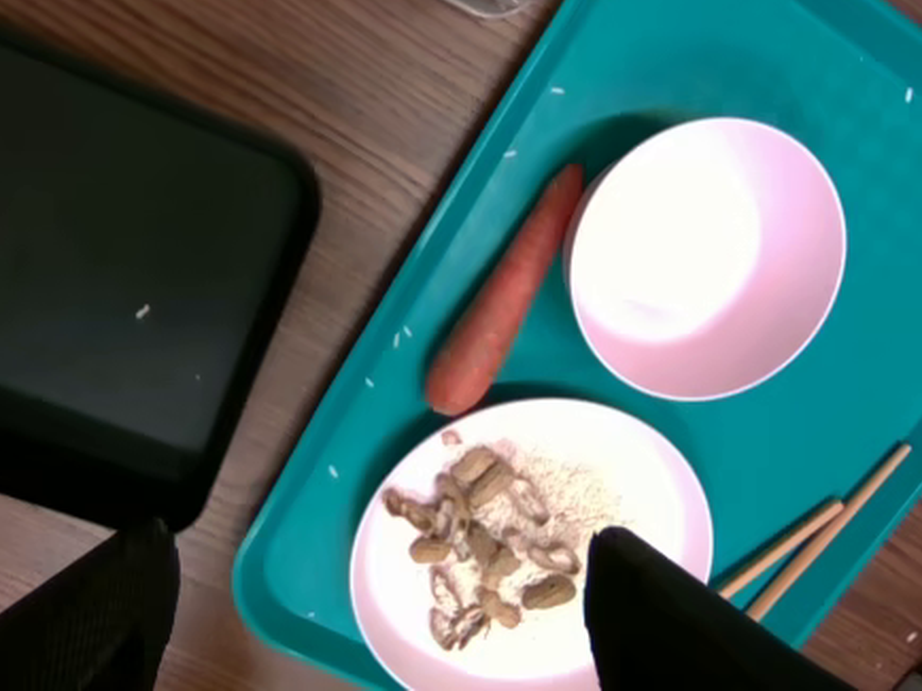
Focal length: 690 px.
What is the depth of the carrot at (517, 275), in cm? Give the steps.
Real size ≈ 12.7 cm
Endpoints: (440, 411), (579, 167)
Apparent size = √((579 - 440)² + (411 - 167)²) = 281 px
Distance = focal length · real size / apparent size = 690 · 12.7 / 281 = 31.2 cm
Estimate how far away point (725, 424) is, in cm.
35.9
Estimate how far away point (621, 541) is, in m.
0.087
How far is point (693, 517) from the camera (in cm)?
35.0
